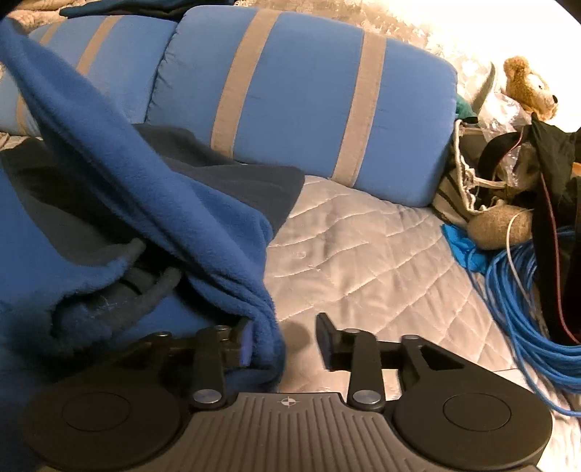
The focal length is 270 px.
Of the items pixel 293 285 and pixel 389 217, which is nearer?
pixel 293 285

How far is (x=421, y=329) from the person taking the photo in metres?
0.21

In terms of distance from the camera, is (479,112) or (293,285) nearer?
(293,285)

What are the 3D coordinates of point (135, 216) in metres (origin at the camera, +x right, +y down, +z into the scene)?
(-0.061, -0.014, 0.094)

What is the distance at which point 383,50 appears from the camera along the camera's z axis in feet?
1.22

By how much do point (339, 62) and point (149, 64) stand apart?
1.234ft

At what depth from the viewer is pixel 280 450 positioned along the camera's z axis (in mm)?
41

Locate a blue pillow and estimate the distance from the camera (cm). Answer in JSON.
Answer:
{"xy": [301, 109], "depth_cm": 40.6}

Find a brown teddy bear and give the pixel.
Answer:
(530,87)

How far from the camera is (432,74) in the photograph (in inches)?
14.84

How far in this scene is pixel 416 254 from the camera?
32.2cm

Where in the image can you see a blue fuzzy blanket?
[189, 218]

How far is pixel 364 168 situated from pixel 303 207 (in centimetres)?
16.9

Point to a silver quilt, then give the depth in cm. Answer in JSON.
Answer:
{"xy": [363, 261], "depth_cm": 27.4}

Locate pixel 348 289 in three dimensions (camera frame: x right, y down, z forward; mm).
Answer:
(51, 32, 234)

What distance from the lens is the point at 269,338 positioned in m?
0.12

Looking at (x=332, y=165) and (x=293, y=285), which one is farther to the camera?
(x=332, y=165)

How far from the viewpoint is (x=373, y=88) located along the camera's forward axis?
388mm

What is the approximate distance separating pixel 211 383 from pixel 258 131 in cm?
43.4

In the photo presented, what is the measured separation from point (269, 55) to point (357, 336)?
1.554 feet

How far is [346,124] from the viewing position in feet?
1.35
